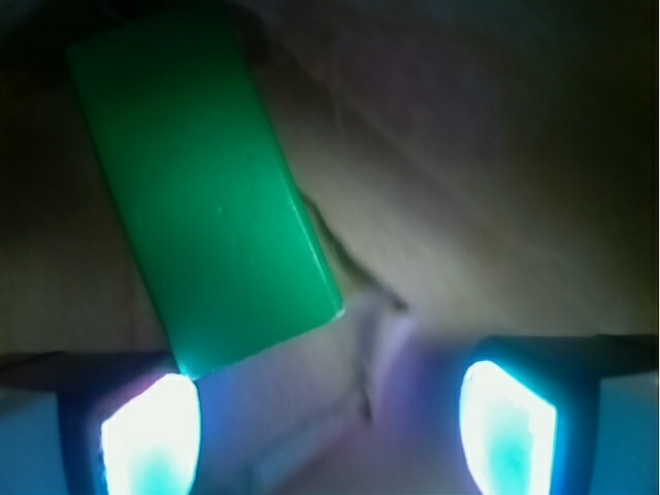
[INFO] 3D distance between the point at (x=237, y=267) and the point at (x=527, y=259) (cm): 9.3
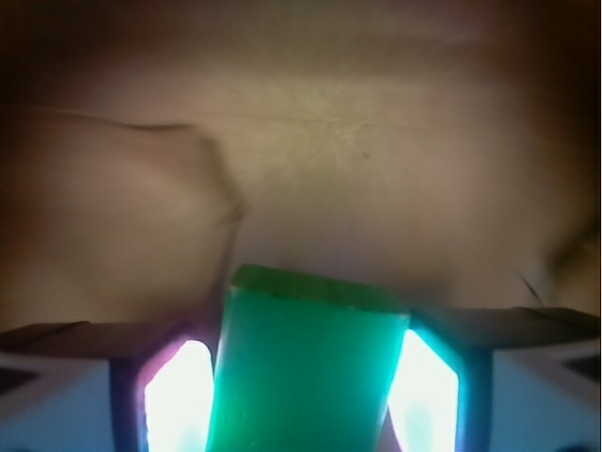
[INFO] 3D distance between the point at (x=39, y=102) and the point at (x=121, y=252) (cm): 5.7
